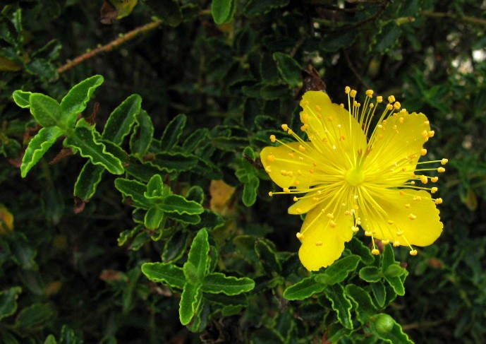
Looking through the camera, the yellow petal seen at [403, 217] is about 5.7 inches away.
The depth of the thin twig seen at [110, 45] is 6.6 inches.
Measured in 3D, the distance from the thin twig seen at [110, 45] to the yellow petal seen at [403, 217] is 2.8 inches.
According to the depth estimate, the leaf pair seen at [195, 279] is 5.4 inches from the camera.
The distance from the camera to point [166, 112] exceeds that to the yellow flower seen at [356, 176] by 2.6 inches.
